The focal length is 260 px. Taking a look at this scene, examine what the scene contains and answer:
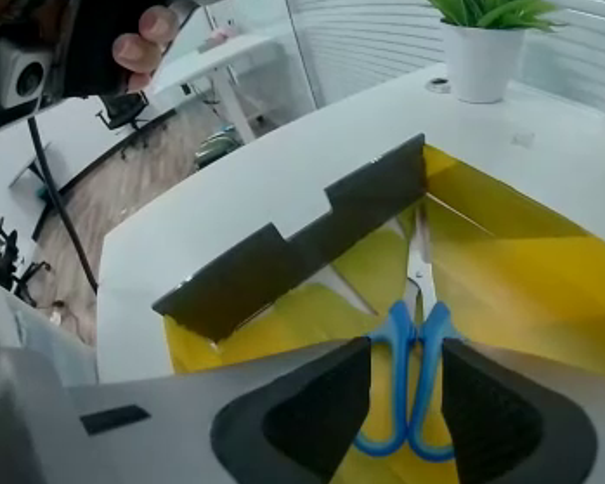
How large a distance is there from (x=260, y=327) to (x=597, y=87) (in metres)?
0.467

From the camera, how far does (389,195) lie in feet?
0.555

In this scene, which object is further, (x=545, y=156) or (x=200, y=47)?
(x=200, y=47)

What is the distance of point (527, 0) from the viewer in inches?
5.01

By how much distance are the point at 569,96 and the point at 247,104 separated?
114.27 inches

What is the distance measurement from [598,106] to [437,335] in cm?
37.9

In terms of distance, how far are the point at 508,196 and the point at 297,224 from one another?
16.2 cm

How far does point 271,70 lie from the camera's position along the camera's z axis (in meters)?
1.498

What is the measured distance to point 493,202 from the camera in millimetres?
125

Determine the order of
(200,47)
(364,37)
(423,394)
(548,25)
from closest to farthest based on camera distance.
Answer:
(423,394) < (548,25) < (364,37) < (200,47)

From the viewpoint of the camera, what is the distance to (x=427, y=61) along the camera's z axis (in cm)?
43.5

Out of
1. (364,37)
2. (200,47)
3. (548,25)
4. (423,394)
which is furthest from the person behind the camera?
(200,47)

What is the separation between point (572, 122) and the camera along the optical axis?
170 millimetres

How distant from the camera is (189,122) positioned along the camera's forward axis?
3275 mm

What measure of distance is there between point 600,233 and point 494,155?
12.0 centimetres

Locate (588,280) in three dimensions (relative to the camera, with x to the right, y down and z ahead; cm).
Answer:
(14.7, 2.7, 8.4)

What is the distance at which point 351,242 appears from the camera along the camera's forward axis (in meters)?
0.180

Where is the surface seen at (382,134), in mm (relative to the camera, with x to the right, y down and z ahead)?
(83, -121, 267)

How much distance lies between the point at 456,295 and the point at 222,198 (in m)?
0.246

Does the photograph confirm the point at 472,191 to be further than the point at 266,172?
No

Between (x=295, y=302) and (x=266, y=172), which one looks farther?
(x=266, y=172)

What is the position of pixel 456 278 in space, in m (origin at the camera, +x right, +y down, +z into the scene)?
(0.091, 0.025, 0.139)

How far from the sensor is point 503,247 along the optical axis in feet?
0.431
